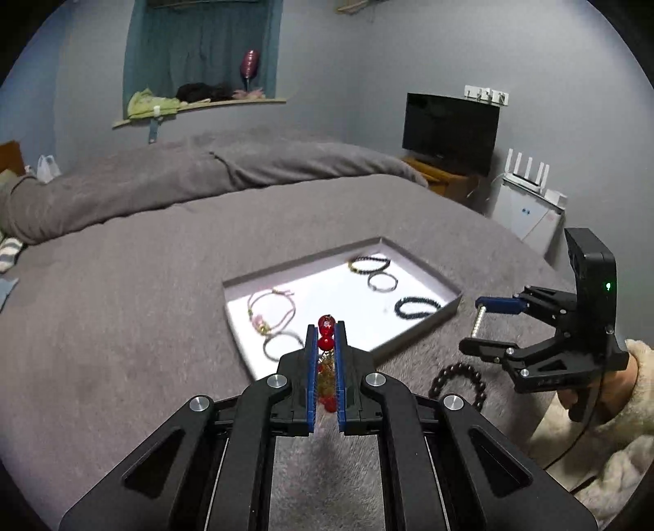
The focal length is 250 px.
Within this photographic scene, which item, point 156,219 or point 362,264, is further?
point 156,219

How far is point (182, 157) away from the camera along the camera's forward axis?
756mm

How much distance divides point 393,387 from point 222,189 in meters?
0.78

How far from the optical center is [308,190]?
0.74 m

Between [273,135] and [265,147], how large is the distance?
0.45 m

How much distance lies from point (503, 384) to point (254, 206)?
25.99 inches

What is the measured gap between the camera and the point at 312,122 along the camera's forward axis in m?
2.24

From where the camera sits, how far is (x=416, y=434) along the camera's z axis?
0.176 ft

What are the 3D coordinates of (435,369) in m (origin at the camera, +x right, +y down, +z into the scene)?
(0.129, 0.118, 0.264)

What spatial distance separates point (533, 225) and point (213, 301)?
4.542 feet

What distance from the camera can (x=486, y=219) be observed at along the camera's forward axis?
2.101ft

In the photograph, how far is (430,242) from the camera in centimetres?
50.5

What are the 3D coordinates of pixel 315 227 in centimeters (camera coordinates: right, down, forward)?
(-2.5, -9.2, 54.4)

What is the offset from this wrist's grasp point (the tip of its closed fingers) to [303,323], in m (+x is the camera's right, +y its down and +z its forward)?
(-0.031, 0.034, 0.187)

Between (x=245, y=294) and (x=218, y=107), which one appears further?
(x=218, y=107)

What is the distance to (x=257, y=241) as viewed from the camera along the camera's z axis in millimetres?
488

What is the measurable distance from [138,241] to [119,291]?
18.9 cm

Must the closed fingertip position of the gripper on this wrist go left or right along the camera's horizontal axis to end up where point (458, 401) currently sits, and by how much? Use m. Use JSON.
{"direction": "right", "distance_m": 0.042}

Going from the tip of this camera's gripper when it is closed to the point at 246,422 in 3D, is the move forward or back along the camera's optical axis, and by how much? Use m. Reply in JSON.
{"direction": "back", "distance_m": 0.071}

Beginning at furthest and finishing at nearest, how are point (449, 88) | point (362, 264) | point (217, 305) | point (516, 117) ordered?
point (449, 88) > point (516, 117) > point (362, 264) > point (217, 305)

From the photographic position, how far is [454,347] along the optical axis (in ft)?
0.95

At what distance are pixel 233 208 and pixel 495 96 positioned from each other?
5.367 feet

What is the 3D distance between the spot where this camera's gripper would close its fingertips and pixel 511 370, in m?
0.15

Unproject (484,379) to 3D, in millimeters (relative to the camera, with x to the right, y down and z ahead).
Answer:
(205, 142, 258)

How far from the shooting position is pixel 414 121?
4.816 feet

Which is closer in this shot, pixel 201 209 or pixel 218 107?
pixel 201 209

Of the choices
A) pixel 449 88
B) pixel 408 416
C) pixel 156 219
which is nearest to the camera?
pixel 408 416
